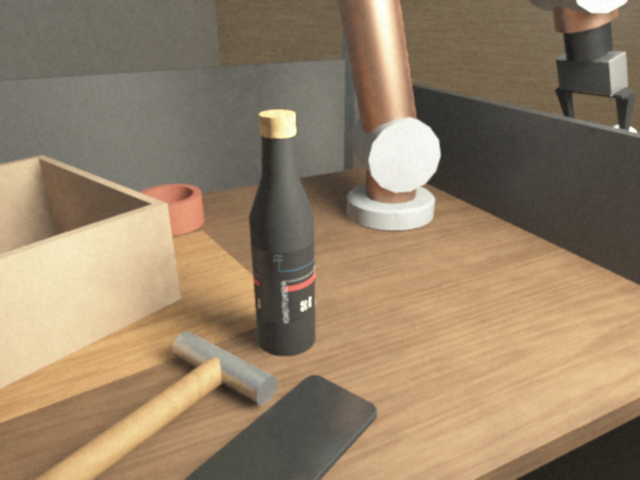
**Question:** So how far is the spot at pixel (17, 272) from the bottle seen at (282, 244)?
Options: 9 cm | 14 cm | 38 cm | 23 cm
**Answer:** 23 cm

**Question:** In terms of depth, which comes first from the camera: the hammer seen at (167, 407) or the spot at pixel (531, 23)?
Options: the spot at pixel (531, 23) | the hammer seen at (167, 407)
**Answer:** the hammer seen at (167, 407)

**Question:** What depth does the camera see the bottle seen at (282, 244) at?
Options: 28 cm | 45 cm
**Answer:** 45 cm

